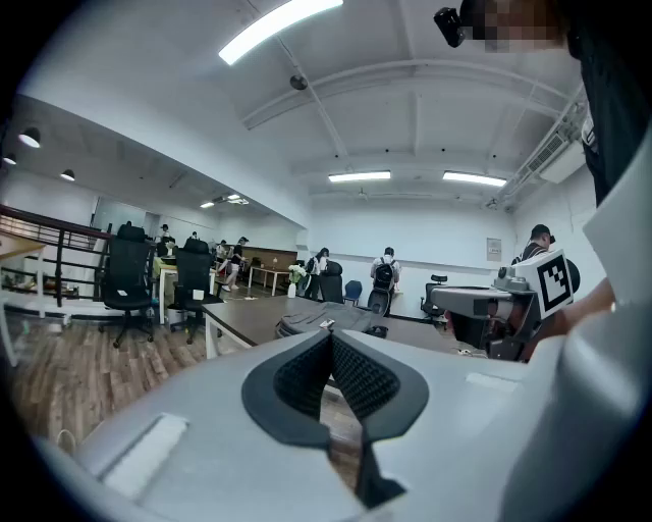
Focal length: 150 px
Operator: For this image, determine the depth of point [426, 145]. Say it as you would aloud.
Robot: Two hundred fourteen centimetres.
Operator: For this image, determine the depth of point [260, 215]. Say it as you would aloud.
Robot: Five hundred thirty centimetres.
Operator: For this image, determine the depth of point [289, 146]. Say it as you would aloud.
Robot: Two hundred seventy-eight centimetres.
